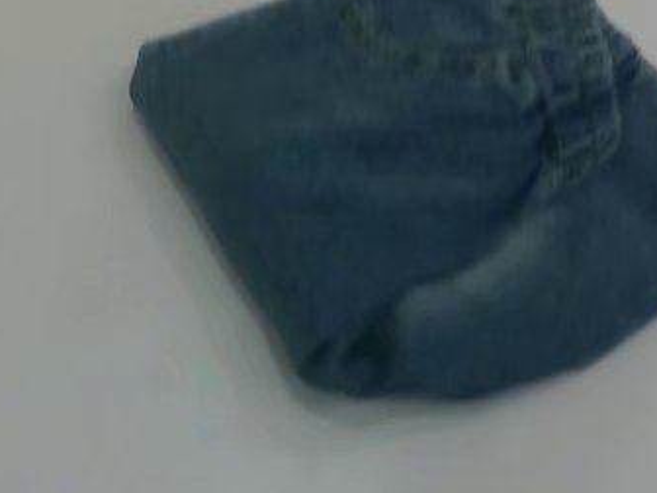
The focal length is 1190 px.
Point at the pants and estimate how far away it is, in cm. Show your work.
Location: (427, 169)
Endpoints: (241, 283), (631, 39)
Size in pixels = √((631 − 241)² + (283 − 39)²) = 460 px
Physical size ≈ 24.6 cm
Distance from the camera = focal length × physical size ÷ size in pixels = 1190 × 24.6 ÷ 460 = 63.6 cm
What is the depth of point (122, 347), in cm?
60.1
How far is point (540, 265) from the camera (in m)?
0.59
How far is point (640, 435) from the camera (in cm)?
57.6
